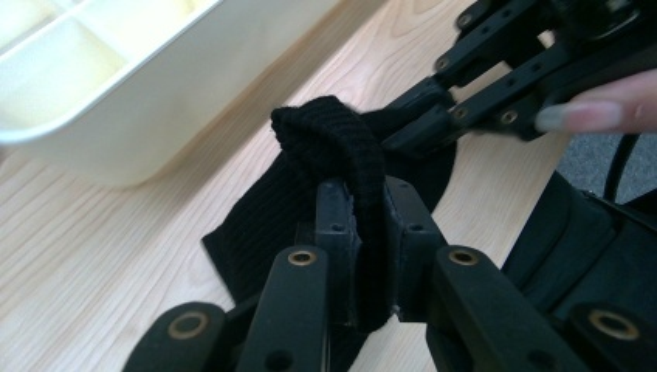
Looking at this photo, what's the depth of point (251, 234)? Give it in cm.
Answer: 14.9 cm
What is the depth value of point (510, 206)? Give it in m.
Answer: 0.195 m
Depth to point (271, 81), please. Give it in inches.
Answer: 8.1 in
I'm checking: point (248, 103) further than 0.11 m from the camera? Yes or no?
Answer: yes
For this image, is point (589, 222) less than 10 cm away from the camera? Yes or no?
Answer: no
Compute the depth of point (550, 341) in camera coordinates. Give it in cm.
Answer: 5.0 cm
